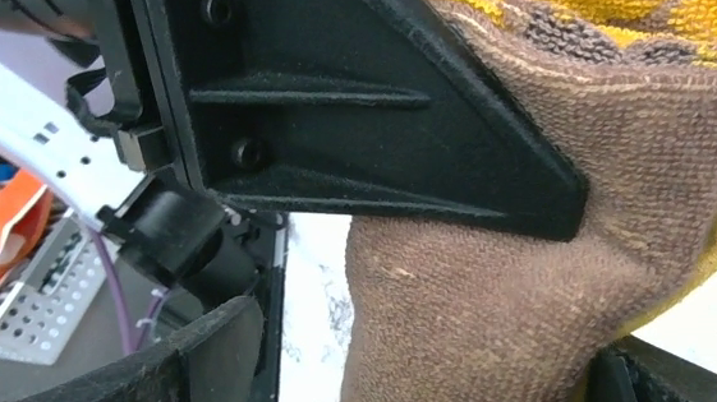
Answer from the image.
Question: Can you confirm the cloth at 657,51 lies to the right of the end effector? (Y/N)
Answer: Y.

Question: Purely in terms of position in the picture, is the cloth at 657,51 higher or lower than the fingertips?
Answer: Higher.

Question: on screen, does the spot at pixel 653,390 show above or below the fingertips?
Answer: Below.

